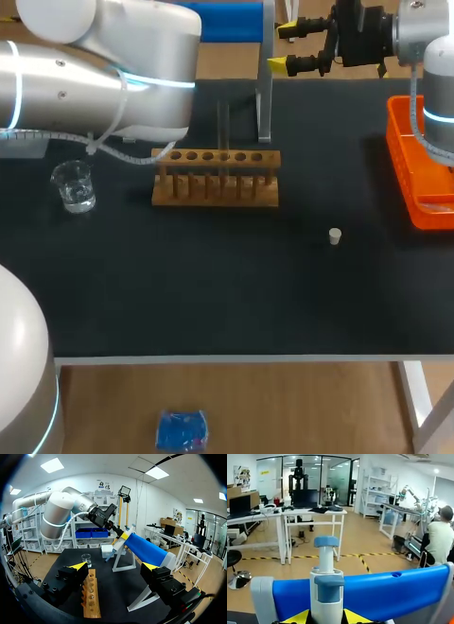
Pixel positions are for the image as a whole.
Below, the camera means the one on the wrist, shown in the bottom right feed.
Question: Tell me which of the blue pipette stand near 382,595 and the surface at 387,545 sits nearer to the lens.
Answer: Going with the blue pipette stand near 382,595.

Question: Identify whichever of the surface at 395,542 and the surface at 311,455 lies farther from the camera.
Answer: The surface at 311,455 is further away.

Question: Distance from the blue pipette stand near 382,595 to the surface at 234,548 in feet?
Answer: Estimated: 7.8 ft.

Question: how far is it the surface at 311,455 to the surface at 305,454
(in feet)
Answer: About 0.8 ft, straight-line.

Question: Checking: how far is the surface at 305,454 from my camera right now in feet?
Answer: Roughly 15.0 ft from the viewpoint.

